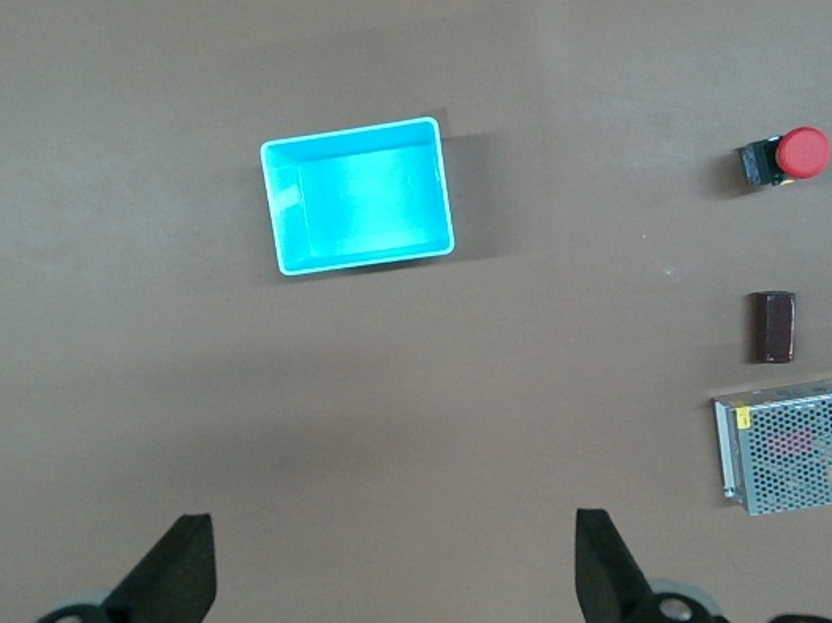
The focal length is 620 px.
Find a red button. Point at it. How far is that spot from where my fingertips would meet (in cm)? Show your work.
Where the fingertips would meet: pixel (398, 526), depth ≈ 16.4 cm
Red button: pixel (802, 152), depth ≈ 46.0 cm
Forward = object depth - fingertip depth = 46.0 - 16.4 = 29.6 cm
Right of the fingertips ≈ 28.7 cm
Down from the fingertips ≈ -17.0 cm
Total distance = √(forward² + right² + down²) = √(29.6² + 28.7² + (-17.0)²) = 44.6 cm
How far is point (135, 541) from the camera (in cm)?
60.7
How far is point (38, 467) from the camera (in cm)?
60.4
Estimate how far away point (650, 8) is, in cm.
52.8
